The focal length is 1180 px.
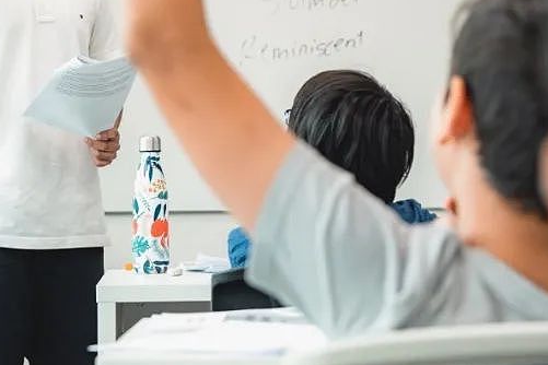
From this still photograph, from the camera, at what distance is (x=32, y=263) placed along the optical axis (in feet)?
9.42

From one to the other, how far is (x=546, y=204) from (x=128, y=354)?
512 millimetres

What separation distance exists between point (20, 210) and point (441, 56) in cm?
198

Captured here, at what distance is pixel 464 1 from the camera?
1057 millimetres

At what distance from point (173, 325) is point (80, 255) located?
137 centimetres

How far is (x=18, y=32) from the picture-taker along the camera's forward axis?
9.51ft

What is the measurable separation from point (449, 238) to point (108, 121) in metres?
1.83

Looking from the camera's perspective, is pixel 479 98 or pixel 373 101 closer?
pixel 479 98

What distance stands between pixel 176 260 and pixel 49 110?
1764 millimetres

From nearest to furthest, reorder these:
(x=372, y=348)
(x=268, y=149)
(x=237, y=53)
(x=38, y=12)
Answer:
(x=372, y=348)
(x=268, y=149)
(x=38, y=12)
(x=237, y=53)

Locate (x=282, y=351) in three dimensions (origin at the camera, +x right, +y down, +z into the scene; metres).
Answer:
(0.01, 0.19, 1.32)

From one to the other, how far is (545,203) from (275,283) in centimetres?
23

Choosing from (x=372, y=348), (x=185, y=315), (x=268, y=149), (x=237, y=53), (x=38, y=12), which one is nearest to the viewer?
(x=372, y=348)

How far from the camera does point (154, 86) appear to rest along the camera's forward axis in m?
0.89

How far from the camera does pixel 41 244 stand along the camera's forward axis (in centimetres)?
283

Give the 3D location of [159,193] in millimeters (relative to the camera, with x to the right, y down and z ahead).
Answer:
(-271, 27, 2771)

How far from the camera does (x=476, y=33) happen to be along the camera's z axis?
0.97m

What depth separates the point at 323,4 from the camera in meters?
4.27

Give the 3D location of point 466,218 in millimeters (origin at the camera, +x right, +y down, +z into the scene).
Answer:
(166, 30, 1025)

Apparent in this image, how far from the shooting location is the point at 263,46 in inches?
168

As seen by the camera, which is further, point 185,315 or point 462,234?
point 185,315

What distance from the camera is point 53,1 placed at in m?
2.95

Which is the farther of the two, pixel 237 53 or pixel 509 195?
pixel 237 53
